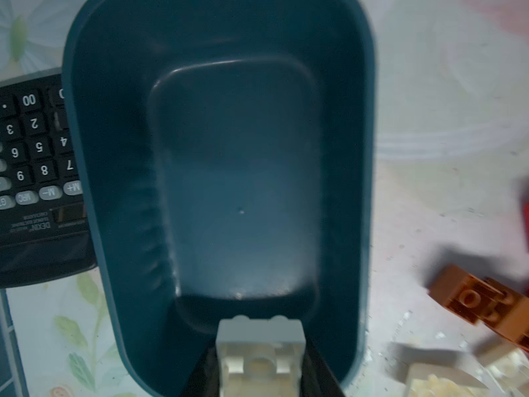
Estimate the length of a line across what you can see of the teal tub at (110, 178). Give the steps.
True span ≈ 16.3 cm
Opposite edges: (85, 198), (371, 198)
Span in the image = 371 − 85 = 286 px
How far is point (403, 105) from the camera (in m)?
0.170
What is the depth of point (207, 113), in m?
0.177
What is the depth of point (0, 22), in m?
0.176
